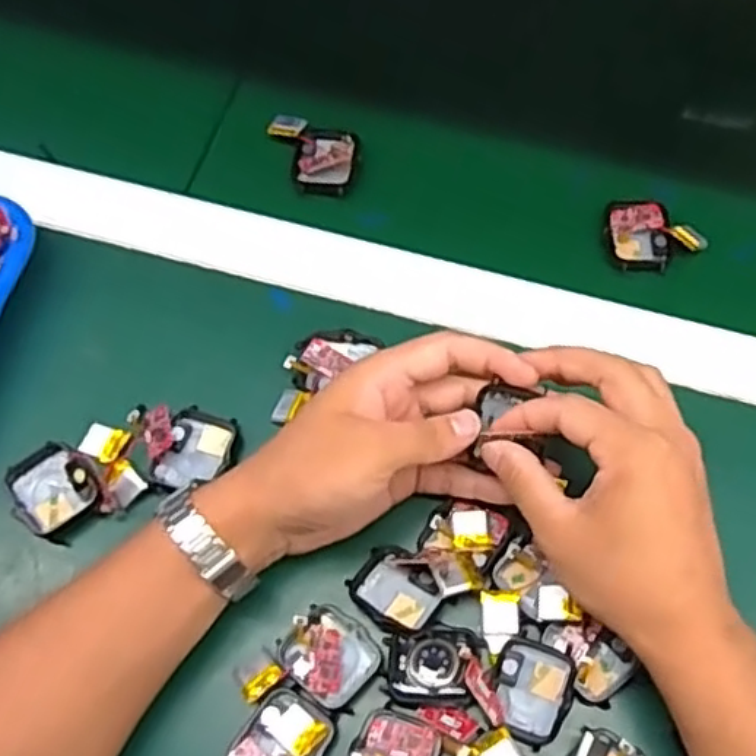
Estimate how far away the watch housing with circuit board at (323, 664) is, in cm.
40.1
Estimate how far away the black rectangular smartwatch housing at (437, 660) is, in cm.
39.7
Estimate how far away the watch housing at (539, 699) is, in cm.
39.8
